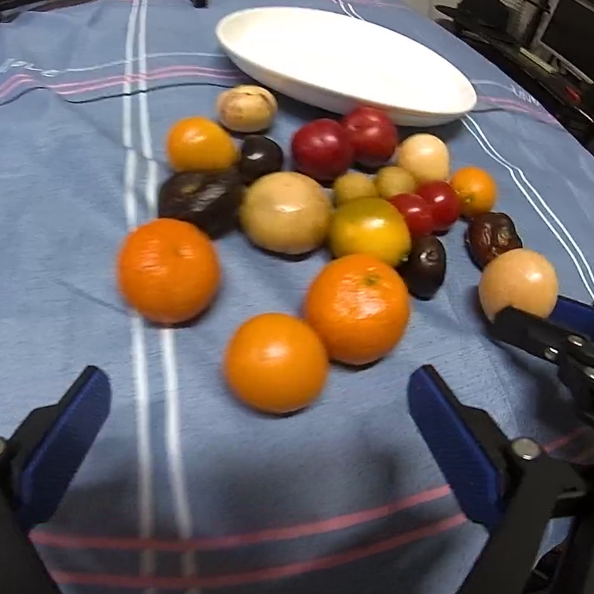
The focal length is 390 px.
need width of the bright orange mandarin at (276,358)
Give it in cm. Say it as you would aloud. four centimetres
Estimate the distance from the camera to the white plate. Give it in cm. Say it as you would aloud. thirty-five centimetres
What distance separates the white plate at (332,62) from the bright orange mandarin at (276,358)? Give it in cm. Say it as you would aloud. thirty-four centimetres
